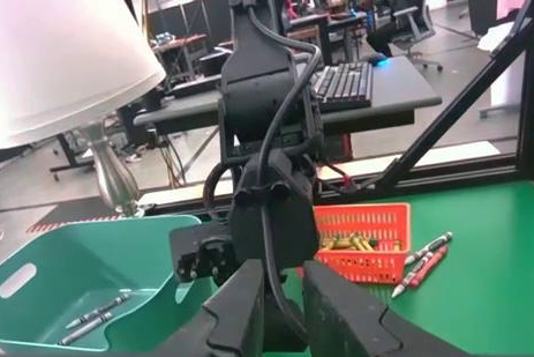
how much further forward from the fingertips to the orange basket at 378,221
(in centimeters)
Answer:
Roughly 38.7 centimeters.
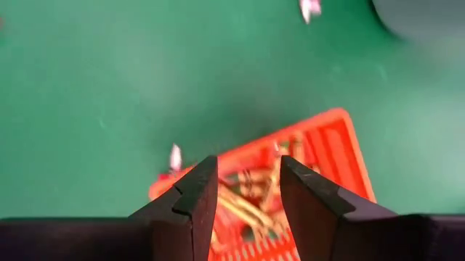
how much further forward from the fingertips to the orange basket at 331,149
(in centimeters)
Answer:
Roughly 8.4 centimeters.
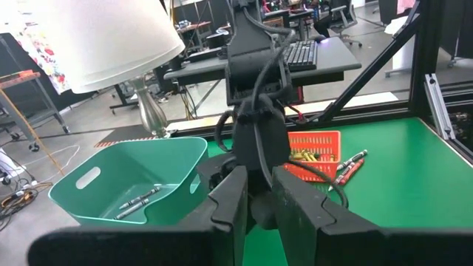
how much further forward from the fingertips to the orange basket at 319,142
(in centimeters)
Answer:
Roughly 38.8 centimeters.
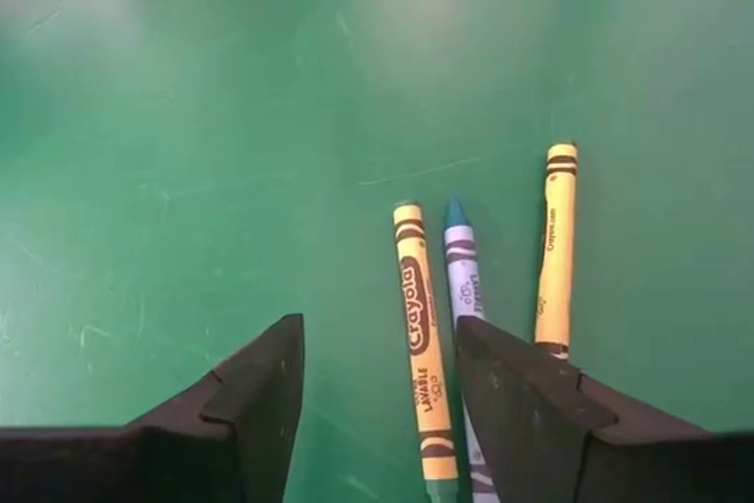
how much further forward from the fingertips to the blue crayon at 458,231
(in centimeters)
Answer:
Roughly 3.3 centimeters.
